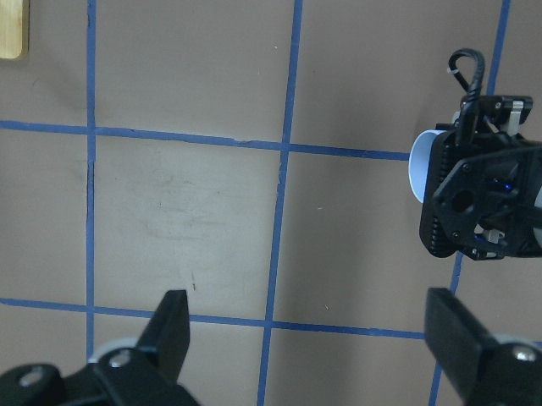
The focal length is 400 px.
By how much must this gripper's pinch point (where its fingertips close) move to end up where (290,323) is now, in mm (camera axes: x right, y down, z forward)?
(6, 125, 372)

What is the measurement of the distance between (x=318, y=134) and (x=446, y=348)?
384 millimetres

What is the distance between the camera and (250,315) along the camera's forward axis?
53.0 cm

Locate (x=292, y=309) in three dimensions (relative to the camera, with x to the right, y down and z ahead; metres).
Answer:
(0.019, 0.144, 0.528)

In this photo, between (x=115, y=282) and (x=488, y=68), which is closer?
(x=488, y=68)

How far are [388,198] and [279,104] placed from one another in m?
0.179

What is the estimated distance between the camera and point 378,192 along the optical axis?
19.67 inches

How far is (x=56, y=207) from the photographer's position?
1.653 ft

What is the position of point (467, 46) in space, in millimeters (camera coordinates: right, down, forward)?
(225, -184, 469)

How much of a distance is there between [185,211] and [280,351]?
230 millimetres

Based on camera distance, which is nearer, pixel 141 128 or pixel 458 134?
pixel 458 134

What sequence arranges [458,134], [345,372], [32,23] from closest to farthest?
[458,134], [32,23], [345,372]

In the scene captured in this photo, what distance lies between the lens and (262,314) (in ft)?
1.737

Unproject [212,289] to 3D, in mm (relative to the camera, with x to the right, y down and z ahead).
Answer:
(-87, 117, 523)

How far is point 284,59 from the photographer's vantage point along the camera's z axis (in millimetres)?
472

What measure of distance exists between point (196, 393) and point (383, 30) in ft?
1.752

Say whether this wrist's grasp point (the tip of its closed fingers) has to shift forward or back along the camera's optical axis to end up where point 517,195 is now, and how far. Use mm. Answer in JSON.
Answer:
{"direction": "forward", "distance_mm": 107}

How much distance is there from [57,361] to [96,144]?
0.307m

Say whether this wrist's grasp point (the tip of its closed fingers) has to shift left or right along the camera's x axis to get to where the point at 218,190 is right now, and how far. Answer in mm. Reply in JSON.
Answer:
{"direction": "left", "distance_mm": 86}

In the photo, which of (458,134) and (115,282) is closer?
(458,134)

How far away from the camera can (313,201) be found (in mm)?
502

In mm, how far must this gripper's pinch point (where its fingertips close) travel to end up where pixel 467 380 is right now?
65

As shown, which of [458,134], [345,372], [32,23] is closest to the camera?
[458,134]

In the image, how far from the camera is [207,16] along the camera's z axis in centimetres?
46.3

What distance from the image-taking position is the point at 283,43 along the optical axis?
0.468 meters

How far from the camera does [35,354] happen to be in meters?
0.542

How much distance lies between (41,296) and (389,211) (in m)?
0.471
